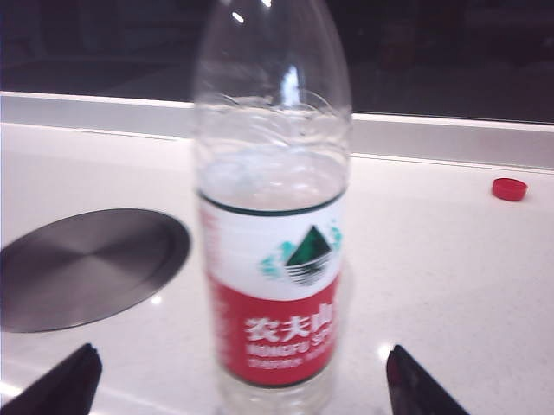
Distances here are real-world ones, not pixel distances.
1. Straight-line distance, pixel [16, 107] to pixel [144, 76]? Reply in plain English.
My estimate is 26.7 centimetres.
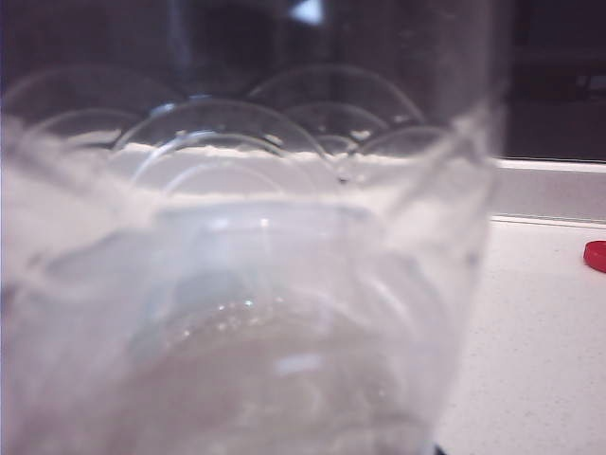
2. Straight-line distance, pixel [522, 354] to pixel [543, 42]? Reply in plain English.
My estimate is 29.6 centimetres.
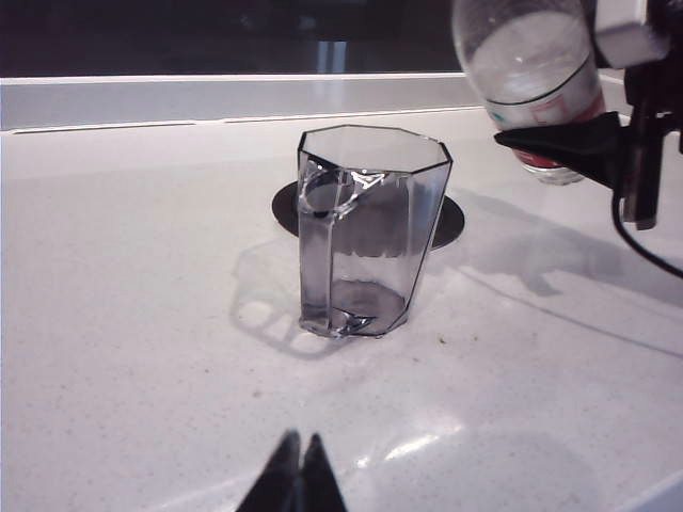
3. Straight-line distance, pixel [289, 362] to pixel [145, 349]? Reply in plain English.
My estimate is 7.7 centimetres.
